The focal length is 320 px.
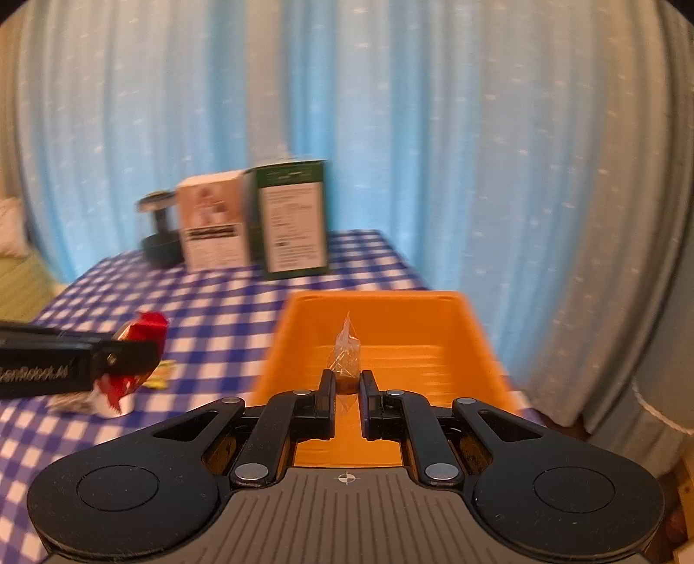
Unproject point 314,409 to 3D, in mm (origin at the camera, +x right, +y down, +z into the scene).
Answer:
(-9, 33, 94)

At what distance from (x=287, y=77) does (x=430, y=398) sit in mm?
747

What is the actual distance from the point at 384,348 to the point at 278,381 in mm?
157

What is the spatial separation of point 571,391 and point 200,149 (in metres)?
1.517

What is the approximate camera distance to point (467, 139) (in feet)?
2.318

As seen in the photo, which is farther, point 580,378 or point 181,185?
point 580,378

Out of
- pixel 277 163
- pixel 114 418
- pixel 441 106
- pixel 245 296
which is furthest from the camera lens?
pixel 441 106

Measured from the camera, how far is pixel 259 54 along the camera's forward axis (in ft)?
1.929

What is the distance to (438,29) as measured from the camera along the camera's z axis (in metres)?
0.580

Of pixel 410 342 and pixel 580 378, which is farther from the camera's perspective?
pixel 580 378

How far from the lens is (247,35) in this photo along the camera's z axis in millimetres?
564

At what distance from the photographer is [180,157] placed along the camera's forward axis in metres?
0.802

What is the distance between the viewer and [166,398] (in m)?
0.322

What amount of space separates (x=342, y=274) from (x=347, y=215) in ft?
0.976

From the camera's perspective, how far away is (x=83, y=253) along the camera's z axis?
1045 millimetres

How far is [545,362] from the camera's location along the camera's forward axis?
1.070 metres

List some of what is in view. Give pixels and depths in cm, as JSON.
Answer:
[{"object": "tray", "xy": [477, 339], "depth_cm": 30.5}]

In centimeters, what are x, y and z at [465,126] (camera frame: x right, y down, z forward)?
(29.9, -43.5, 68.8)
